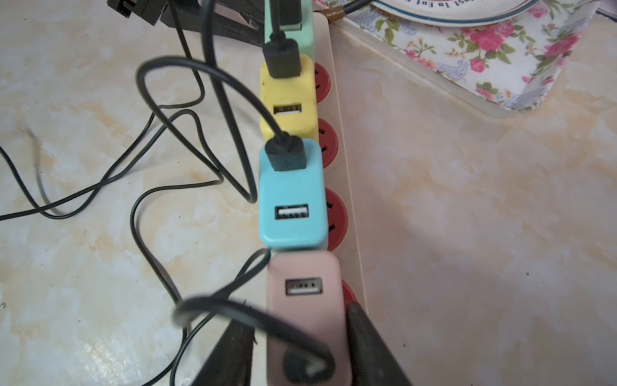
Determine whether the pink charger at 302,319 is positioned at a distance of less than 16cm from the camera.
Yes.
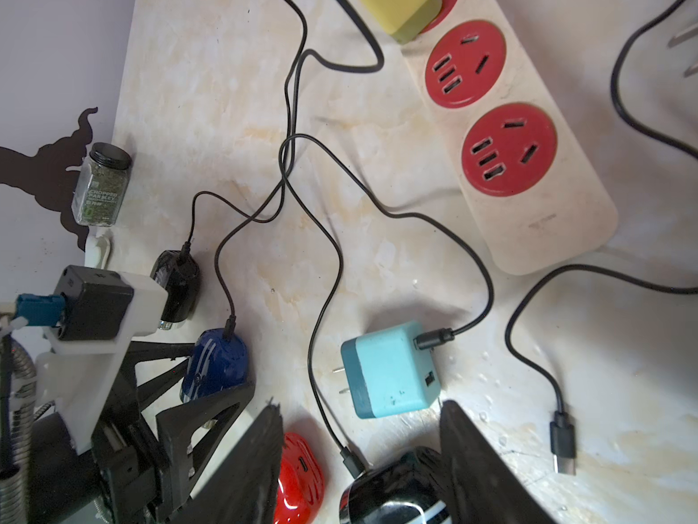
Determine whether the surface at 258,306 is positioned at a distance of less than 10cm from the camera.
No.
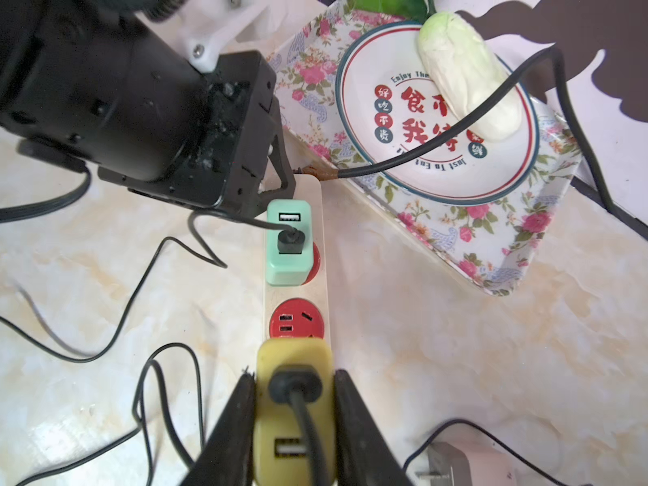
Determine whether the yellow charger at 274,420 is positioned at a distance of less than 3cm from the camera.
No.
